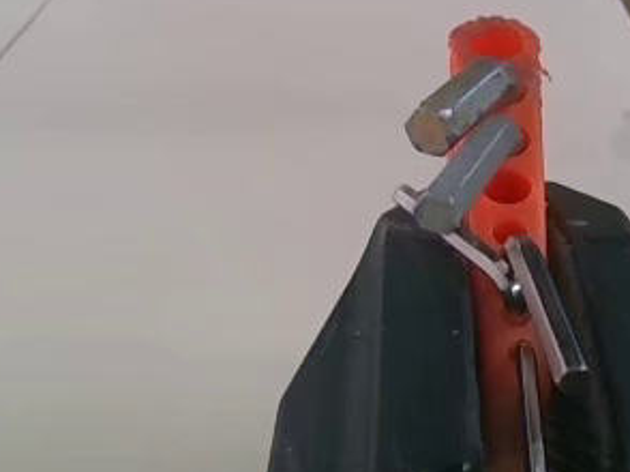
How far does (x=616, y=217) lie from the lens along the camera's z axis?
0.270ft

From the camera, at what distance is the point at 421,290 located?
0.072 meters

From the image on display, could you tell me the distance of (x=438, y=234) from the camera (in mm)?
78

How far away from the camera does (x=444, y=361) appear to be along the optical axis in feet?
0.215

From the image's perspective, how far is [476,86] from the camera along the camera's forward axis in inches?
3.33

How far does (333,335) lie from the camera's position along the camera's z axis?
0.072m

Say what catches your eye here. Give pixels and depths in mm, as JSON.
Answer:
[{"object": "hex key holder", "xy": [519, 209], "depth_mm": 80}]

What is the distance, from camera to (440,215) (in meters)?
0.076
